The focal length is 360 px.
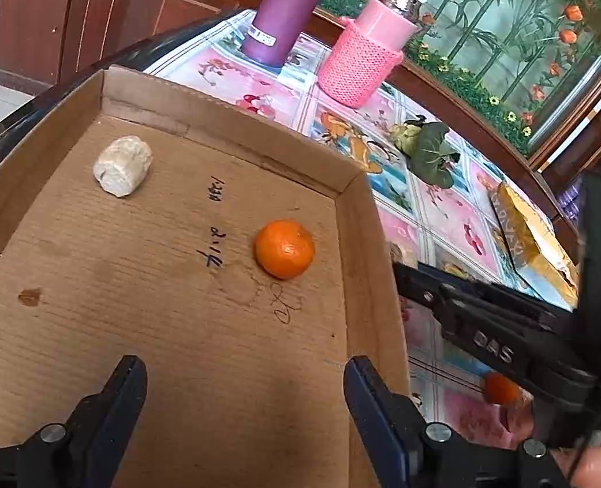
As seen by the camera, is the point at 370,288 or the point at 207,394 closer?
the point at 207,394

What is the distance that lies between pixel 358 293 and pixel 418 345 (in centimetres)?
6.8

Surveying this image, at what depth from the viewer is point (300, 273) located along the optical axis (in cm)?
19.7

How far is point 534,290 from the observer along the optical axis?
0.439 meters

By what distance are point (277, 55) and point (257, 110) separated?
0.467 ft

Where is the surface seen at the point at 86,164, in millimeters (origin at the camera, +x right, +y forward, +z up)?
(-126, 181, 50)

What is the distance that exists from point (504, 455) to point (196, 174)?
21.7 cm

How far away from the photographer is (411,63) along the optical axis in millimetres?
1158

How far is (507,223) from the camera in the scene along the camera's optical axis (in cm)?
47.6

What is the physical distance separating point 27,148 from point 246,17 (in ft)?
1.605

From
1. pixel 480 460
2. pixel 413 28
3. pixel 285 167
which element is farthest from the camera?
pixel 413 28

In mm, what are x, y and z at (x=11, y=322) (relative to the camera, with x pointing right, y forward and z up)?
(-121, 110, -32)

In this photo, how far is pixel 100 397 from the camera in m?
0.078

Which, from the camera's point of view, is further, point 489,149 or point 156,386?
point 489,149

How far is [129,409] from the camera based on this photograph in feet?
0.276

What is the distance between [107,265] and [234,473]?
113 mm

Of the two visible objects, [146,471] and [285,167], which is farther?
[285,167]

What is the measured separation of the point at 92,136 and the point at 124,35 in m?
1.329

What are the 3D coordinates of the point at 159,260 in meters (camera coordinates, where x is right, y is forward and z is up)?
(-0.070, 0.168, -0.008)

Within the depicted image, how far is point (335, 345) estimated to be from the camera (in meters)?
0.194

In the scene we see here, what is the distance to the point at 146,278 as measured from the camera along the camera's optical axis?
15.9 cm

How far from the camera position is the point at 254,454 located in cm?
13.4

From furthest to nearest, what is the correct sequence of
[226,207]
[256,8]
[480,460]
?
[256,8], [226,207], [480,460]
